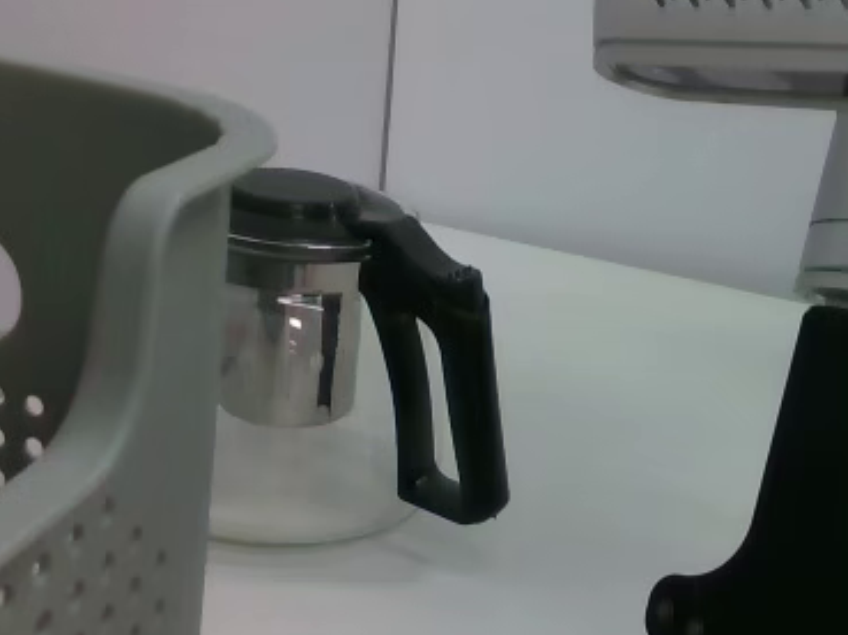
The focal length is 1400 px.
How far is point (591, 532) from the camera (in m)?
0.559
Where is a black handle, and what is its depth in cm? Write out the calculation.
Location: (414, 284)
Edge pixels: (410, 218), (467, 523)
Size in pixels = sqrt((467 - 410)**2 + (523 - 218)**2) = 310 px
Real size ~ 11.1 cm
Depth = focal length * real size / size in pixels = 1400 * 11.1 / 310 = 50.1 cm
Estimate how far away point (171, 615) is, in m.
0.269
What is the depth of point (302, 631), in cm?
46.6
